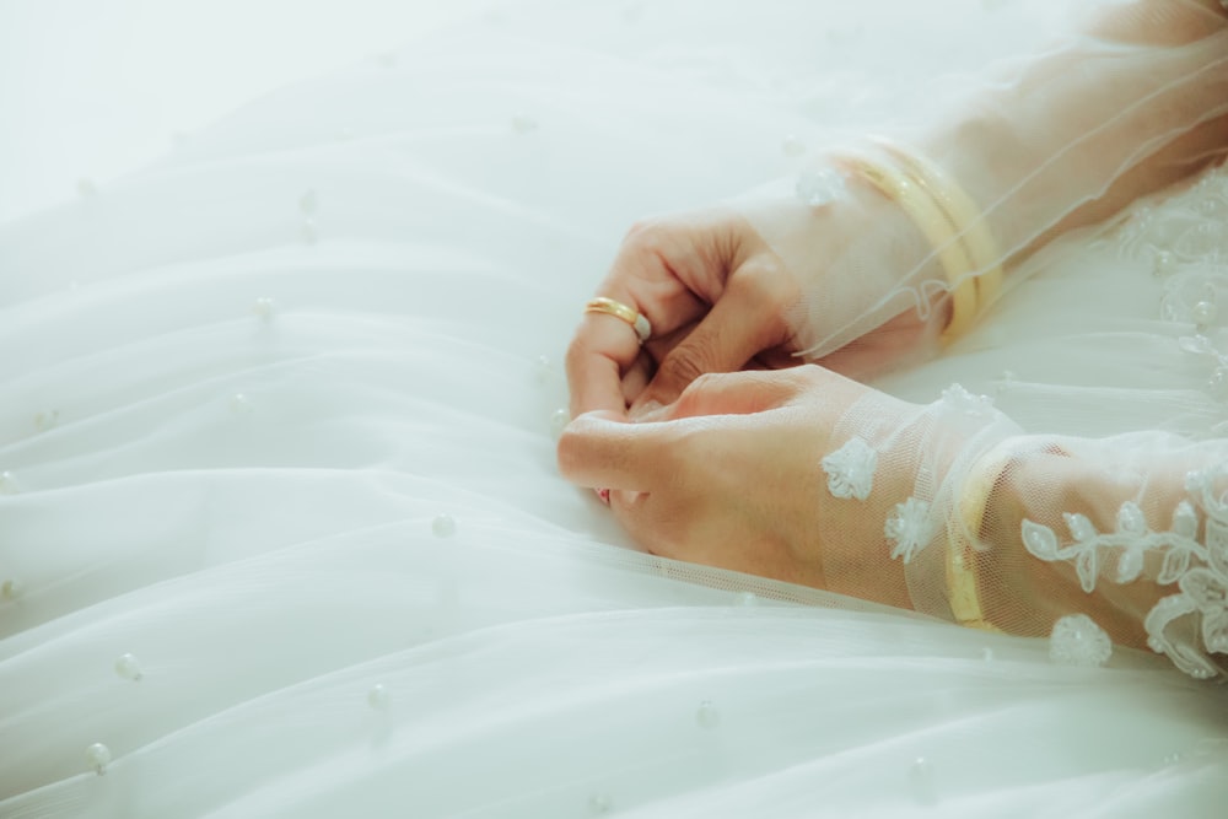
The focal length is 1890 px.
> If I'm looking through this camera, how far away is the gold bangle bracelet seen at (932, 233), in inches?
23.3 inches
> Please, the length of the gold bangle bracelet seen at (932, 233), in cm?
6.2 centimetres
